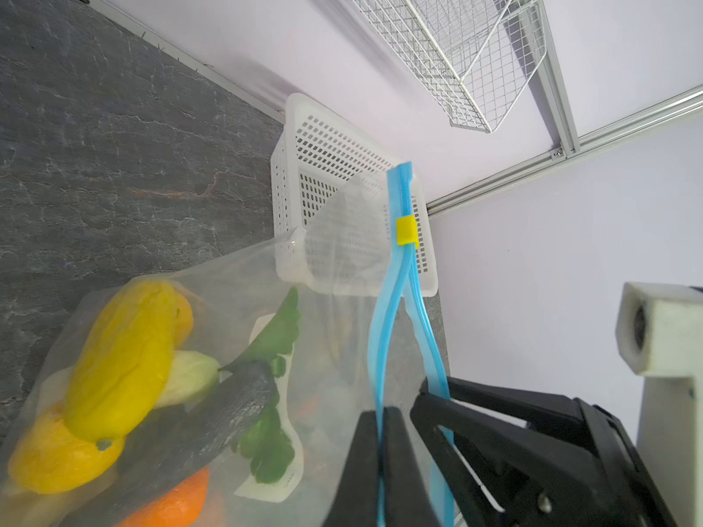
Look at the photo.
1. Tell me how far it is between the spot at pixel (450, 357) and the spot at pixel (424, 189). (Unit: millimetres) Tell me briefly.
Just about 460 millimeters.
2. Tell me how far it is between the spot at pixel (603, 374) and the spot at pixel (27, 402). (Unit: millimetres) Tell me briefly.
Just about 882 millimeters.
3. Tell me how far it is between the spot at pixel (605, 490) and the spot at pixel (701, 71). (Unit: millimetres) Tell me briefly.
Just about 805 millimeters.
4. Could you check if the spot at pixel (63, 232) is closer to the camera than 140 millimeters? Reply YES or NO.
NO
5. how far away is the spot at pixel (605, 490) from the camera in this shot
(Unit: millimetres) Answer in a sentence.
It's about 102 millimeters away.
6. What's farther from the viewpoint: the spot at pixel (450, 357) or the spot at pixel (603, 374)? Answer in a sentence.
My answer is the spot at pixel (450, 357).
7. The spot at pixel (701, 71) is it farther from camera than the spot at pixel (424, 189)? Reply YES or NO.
NO
